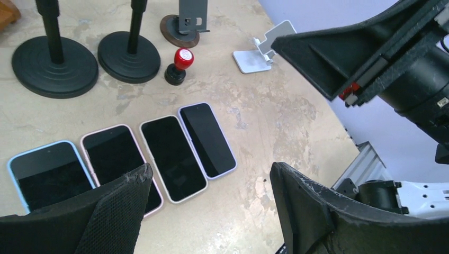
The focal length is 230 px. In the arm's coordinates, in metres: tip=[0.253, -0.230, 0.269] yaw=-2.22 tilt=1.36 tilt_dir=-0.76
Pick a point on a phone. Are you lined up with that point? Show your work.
Phone: pixel (184, 182)
Spot straight below the gripper: (145, 216)
Gap right in the picture ≈ 0.052 m
Gap up in the picture ≈ 0.057 m
Picture right, in the arm's axes = (cos(yaw), sin(yaw)) = (cos(-2.22), sin(-2.22)) = (-0.605, -0.797)
Picture up, in the arm's axes = (-sin(yaw), cos(yaw)) = (0.797, -0.605)
Move = gap right × picture right + gap up × picture up = 0.052 × (-0.605, -0.797) + 0.057 × (0.797, -0.605) = (0.014, -0.076) m
New position = tip + move = (0.253, -0.230) + (0.014, -0.076) = (0.267, -0.306) m
Length of the move = √(0.014² + (-0.076)²) = 0.077 m
Lined up (within 0.02 m)? 0.077 ≥ 0.02, so no
